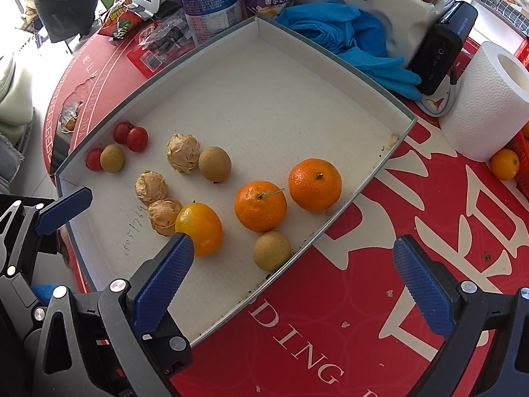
- The orange at pixel (314, 183) — depth? (in centimeters) Reply in plain English.
- Looks like 15.5 cm.
- narrower than 6.6 cm, the orange at pixel (314, 183)? (yes/no)
- yes
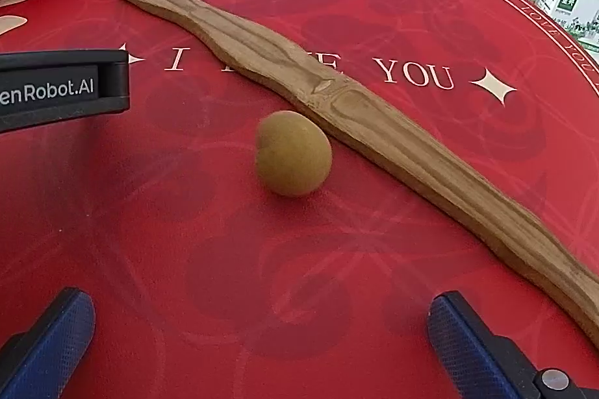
- The small round tan-green longan-like fruit at pixel (293, 148) — depth? (in centimeters) Reply in plain English.
- Looks like 12.0 cm.
- narrower than 1.3 cm, the small round tan-green longan-like fruit at pixel (293, 148)? (yes/no)
- no
